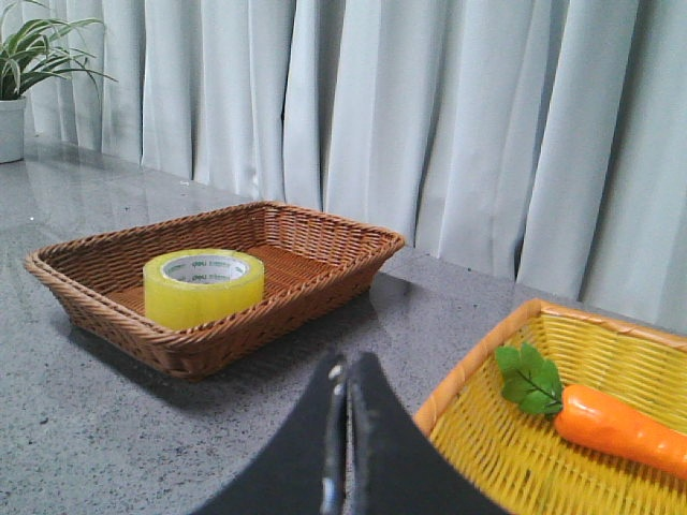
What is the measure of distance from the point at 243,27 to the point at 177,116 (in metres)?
0.27

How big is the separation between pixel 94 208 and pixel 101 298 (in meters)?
0.51

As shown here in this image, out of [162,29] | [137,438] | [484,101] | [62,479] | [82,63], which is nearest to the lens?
[62,479]

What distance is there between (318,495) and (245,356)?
421 mm

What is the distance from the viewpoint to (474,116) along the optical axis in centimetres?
65.6

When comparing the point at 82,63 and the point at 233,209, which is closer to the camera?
the point at 233,209

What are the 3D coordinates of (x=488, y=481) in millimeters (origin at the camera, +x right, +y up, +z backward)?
(89, -148, -333)

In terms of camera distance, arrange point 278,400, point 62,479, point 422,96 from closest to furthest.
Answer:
point 62,479
point 278,400
point 422,96

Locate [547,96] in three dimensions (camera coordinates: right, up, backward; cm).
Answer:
(23.7, 17.8, -62.7)

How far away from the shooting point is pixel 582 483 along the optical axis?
344 mm

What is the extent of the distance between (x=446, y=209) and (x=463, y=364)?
1.282ft

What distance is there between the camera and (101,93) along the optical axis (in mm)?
1232

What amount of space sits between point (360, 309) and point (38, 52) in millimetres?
963

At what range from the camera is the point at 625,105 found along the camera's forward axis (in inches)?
23.36

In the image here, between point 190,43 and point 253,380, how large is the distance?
80.2 centimetres

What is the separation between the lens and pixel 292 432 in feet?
0.27

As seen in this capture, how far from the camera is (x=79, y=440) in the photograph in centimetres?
36.1

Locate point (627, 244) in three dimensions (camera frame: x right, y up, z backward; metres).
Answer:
(0.327, 0.003, -0.619)

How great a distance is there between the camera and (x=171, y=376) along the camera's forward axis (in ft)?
1.43

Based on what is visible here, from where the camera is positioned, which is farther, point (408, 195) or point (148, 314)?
point (408, 195)

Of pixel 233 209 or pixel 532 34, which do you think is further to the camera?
pixel 233 209

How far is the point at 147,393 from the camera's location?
414mm

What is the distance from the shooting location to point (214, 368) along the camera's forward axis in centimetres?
43.4
